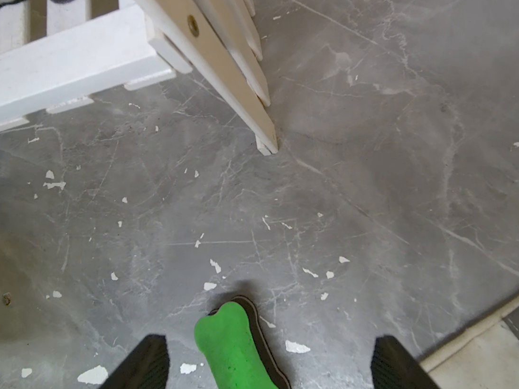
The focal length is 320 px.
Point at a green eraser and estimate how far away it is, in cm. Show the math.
Location: (240, 361)
Endpoints: (215, 381), (271, 356)
Size in pixels = √((271 − 215)² + (381 − 356)²) = 61 px
Real size ≈ 3.7 cm
Distance from the camera = focal length × real size ÷ size in pixels = 320 × 3.7 ÷ 61 = 19.4 cm
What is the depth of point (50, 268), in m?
0.265
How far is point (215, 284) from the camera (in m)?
0.231
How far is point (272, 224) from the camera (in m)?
0.229
